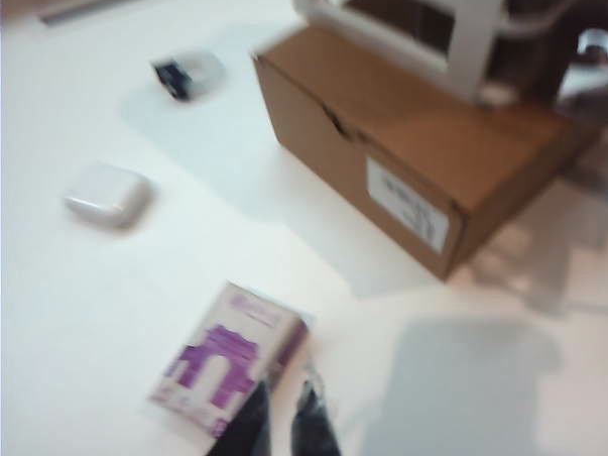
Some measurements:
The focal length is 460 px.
The gripper lines up with the napkin pack by moving to the left.
Horizontally, the gripper falls on this side of the cardboard box seen at (404, 154) in the photo: left
Considering only the image's vertical axis, the way the cardboard box seen at (404, 154) lies from the napkin pack is up.
